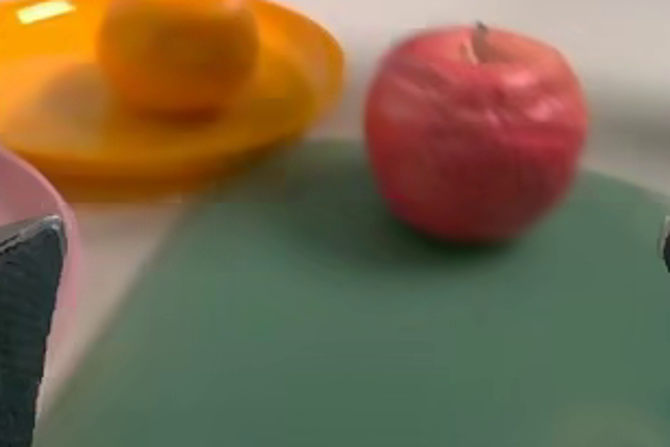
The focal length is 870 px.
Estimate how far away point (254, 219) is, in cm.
32.9
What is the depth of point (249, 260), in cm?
30.9
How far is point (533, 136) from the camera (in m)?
0.284
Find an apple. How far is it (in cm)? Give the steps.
Location: (476, 107)
Edge pixels: (365, 133), (585, 133)
Span in the image = 585 - 365 = 220 px
Physical span ~ 7.6 cm
Depth = focal length * physical span / span in the image = 870 * 7.6 / 220 = 30.1 cm
